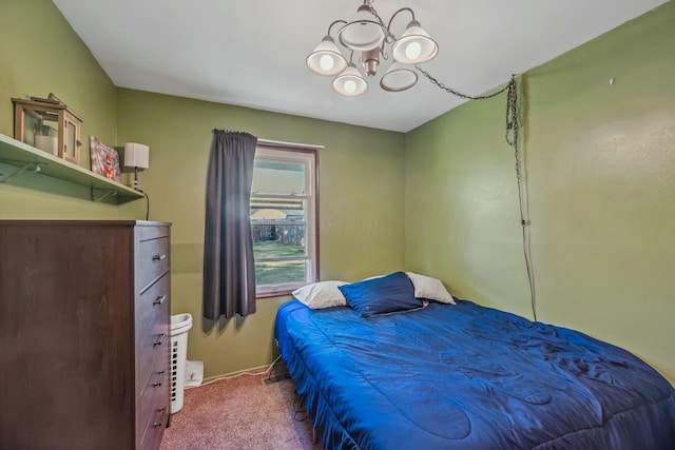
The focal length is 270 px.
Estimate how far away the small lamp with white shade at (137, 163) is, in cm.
208.2
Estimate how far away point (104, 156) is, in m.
1.901
